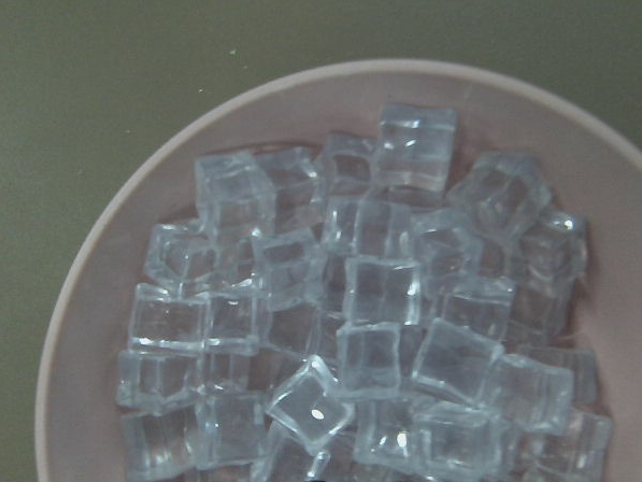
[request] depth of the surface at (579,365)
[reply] around 17.5 cm
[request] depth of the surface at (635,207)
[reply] around 14.3 cm
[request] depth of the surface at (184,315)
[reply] around 17.1 cm
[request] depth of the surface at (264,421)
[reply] around 17.7 cm
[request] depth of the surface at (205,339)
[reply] around 17.4 cm
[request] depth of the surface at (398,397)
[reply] around 16.9 cm
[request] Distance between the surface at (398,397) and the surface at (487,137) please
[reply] around 9.1 cm
